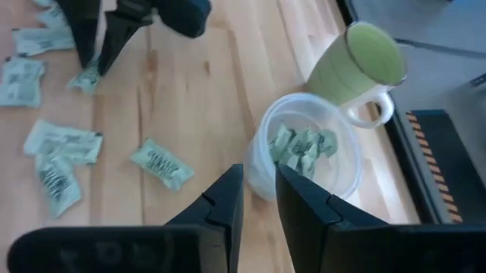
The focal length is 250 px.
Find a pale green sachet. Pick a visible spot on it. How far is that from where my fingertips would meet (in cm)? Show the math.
Where the fingertips would meet: pixel (265, 177), depth: about 10.9 cm
Pale green sachet: pixel (159, 162), depth: about 24.5 cm
Forward = object depth - fingertip depth = 24.5 - 10.9 = 13.6 cm
Right of the fingertips: about -9.2 cm
Down from the fingertips: about 0.9 cm
Total distance = sqrt(forward^2 + right^2 + down^2) = sqrt(13.6^2 + (-9.2)^2 + 0.9^2) = 16.4 cm
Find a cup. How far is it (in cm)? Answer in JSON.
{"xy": [360, 69], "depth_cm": 25.9}
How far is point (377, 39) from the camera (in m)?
0.304
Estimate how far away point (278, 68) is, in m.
0.359
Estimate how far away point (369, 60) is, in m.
0.315
